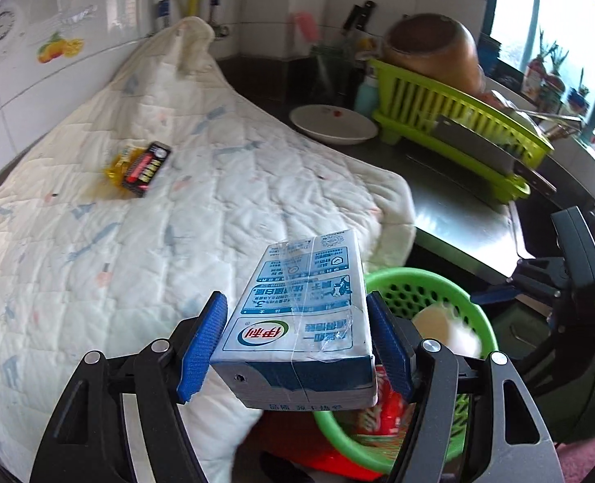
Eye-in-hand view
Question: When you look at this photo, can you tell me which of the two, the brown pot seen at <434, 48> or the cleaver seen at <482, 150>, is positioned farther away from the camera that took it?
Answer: the cleaver

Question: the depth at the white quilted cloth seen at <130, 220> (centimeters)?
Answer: 28.9 centimeters

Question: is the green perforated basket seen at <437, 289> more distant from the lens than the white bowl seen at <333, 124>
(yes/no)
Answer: no

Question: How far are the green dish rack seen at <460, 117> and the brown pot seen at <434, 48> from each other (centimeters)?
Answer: 14.3 centimeters

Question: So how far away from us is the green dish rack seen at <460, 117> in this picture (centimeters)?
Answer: 36.5 centimeters

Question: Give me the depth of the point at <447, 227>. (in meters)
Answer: 0.347 meters

